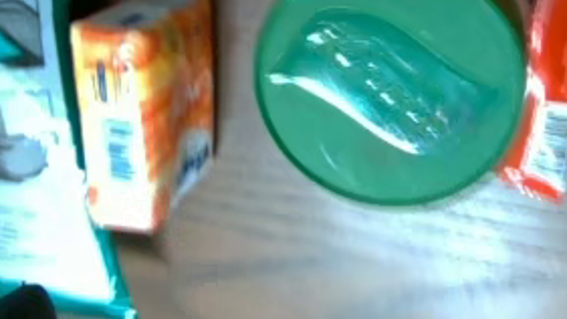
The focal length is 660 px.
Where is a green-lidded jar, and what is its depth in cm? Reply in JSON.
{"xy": [390, 61], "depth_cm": 15.0}
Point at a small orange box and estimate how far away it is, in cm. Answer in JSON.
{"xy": [144, 43], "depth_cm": 20.6}
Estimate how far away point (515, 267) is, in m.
0.266
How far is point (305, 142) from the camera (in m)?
0.162
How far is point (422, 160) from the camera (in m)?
0.157
